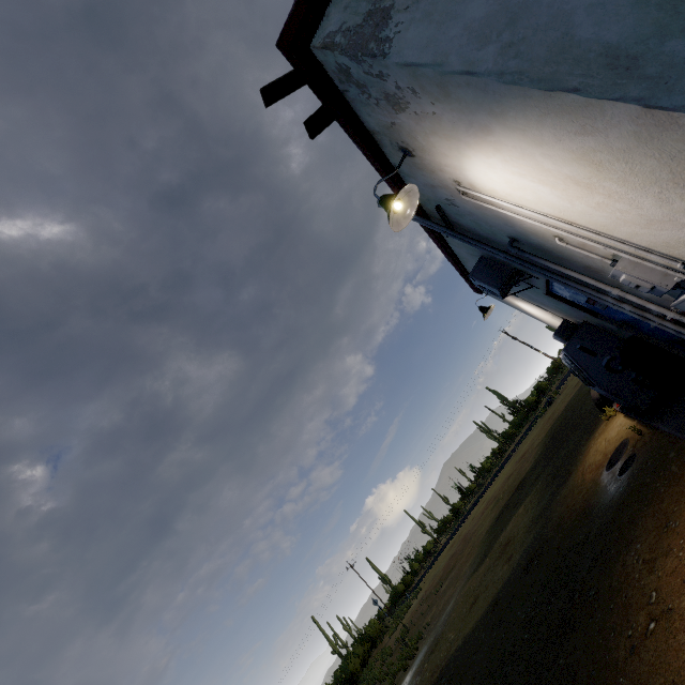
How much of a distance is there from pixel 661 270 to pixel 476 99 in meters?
2.05

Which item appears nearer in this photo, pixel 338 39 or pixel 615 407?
pixel 338 39

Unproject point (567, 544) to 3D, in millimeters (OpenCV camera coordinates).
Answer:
(3698, 3311, 5621)

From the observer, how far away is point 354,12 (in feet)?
7.79

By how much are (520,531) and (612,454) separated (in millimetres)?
5169

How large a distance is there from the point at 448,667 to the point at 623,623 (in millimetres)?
7084

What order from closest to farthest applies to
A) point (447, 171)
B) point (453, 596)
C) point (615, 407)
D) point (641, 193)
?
point (641, 193) → point (447, 171) → point (615, 407) → point (453, 596)

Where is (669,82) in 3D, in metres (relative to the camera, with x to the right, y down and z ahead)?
(1.41, -1.12, 1.47)

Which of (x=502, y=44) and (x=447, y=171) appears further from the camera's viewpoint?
(x=447, y=171)

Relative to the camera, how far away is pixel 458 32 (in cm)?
198

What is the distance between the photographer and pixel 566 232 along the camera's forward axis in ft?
10.1

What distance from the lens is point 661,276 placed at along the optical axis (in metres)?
2.84

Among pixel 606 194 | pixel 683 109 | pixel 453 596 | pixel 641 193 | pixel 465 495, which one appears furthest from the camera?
pixel 465 495

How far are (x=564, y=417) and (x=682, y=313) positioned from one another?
15484 millimetres

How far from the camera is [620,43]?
158cm

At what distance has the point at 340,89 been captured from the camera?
292 cm

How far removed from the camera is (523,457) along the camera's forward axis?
21.7 m

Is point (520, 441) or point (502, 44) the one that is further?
point (520, 441)

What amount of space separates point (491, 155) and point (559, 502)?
8.33 metres

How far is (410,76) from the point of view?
2.23 metres

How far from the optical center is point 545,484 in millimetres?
10688

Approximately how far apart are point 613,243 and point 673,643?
9.51 feet

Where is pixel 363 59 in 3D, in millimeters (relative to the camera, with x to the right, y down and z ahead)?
(142, -1931, 2336)
